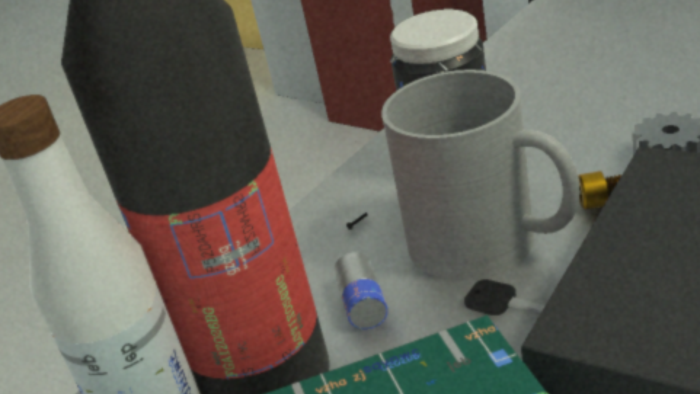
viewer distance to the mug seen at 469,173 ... 54 centimeters
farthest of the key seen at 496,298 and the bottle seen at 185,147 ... The key
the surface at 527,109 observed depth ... 76 centimeters
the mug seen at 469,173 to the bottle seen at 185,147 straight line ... 20 centimeters
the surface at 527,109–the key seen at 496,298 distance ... 24 centimeters
